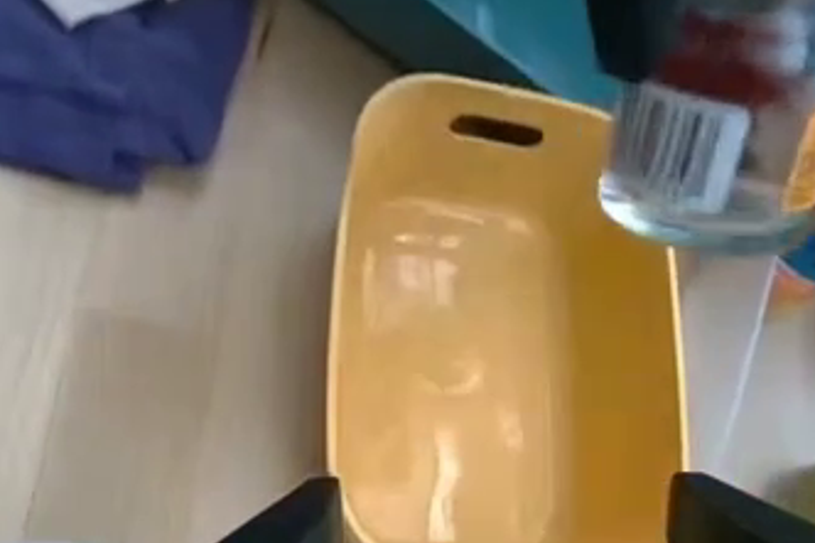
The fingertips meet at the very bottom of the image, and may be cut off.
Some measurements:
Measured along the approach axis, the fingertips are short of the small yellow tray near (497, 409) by 17 centimetres.
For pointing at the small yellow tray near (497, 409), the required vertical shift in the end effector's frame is down.
